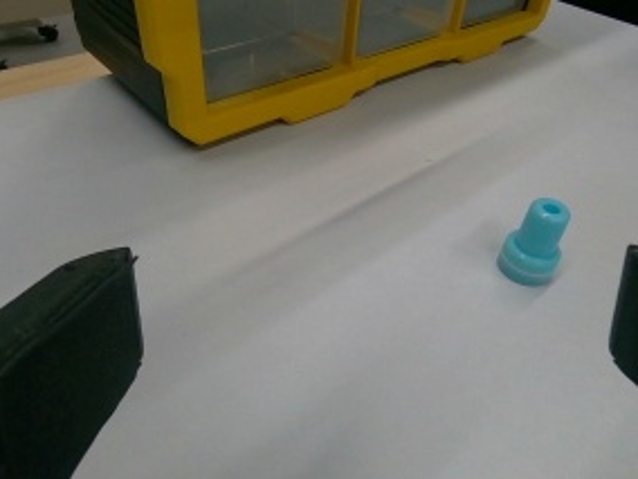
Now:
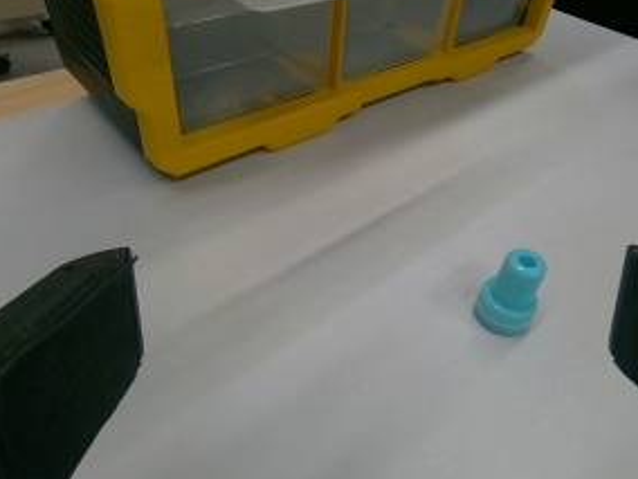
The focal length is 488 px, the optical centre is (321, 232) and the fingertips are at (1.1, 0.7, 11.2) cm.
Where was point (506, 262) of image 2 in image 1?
[531, 211]
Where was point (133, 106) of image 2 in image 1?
[162, 70]
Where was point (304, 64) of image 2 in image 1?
[318, 41]
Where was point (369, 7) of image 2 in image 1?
out of view
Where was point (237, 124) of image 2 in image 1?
[257, 96]
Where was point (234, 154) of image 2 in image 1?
[256, 124]
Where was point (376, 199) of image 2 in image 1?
[394, 166]
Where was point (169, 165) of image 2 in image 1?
[194, 133]
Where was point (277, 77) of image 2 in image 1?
[292, 55]
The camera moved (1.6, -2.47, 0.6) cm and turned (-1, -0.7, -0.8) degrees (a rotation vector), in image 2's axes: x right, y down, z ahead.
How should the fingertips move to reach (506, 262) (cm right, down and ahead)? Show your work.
In image 1: (531, 211)
Lens distortion: small
With the camera's turn undone = (531, 211) rotated by (1, 0.7, 0.8) degrees = (539, 205)
Shift in y = 205 - 262 = -57 px
Pixels from centre = 205 - 232 = -27 px
Depth = (focal length * move down - pixels from centre * move ahead) / shift = (488 * (-2.47) - (-27) * 0.6) / (-57) = (-1205.36 - (-16.2)) / (-57) = -1189.16 / (-57) = 20.9 cm
Right of the camera = (x - centre x) * depth / focal length = (506 - 321) * 20.9 / 488 = 7.9 cm
Down from the camera = (y - centre y) * depth / focal length = (262 - 232) * 20.9 / 488 = 1.3 cm
From the fingertips = (right, down, depth) - fingertips = (7.9, 1.3, 20.9) - (1.1, 0.7, 11.2) = (6.8, 0.6, 9.7) cm
Would closing now pinch that exact spot? no
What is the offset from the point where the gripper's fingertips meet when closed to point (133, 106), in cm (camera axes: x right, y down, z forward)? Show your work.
In image 1: (162, 70)
Lens distortion: small
With the camera's turn undone = (162, 70) rotated by (1, 0.7, 0.8) degrees = (170, 59)
Shift in y = 59 - 106 = -47 px
Pixels from centre = 59 - 232 = -173 px
Depth = (focal length * move down - pixels from centre * move ahead) / shift = (488 * (-2.47) - (-173) * 0.6) / (-47) = (-1205.36 - (-103.8)) / (-47) = -1101.56 / (-47) = 23.4 cm
Right of the camera = (x - centre x) * depth / focal length = (133 - 321) * 23.4 / 488 = -9.0 cm
Down from the camera = (y - centre y) * depth / focal length = (106 - 232) * 23.4 / 488 = -6.0 cm
From the fingertips = (right, down, depth) - fingertips = (-9.0, -6.0, 23.4) - (1.1, 0.7, 11.2) = (-10.1, -6.7, 12.2) cm
Would closing now pinch that exact spot? no
